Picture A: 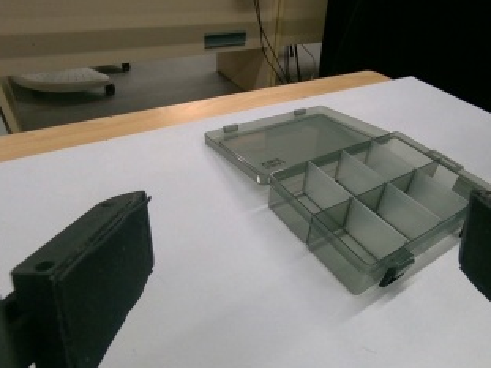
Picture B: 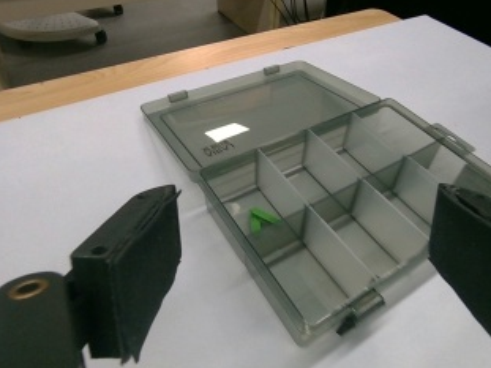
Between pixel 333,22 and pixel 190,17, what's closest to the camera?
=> pixel 333,22
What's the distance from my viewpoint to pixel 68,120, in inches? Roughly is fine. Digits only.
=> 14
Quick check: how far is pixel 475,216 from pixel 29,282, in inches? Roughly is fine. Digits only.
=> 4
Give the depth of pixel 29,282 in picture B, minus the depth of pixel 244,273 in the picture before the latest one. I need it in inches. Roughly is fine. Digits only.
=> -9
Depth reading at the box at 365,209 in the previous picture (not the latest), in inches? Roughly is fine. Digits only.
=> 12
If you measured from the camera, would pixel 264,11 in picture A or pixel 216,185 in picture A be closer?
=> pixel 216,185 in picture A
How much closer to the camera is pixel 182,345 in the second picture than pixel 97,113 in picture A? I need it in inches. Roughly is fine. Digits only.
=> 59
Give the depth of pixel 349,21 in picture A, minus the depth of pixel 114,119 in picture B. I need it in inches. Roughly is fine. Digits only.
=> 34
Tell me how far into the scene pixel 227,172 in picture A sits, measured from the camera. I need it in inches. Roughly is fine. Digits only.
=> 15
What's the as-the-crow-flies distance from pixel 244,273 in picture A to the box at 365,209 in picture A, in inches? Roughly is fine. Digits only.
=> 5
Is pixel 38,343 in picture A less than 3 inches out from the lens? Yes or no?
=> Yes.
